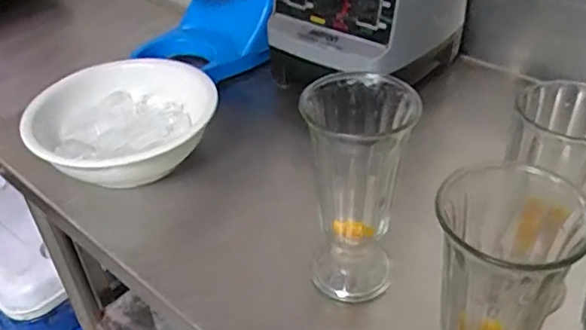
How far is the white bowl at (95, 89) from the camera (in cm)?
68.1
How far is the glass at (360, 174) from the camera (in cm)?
48.5
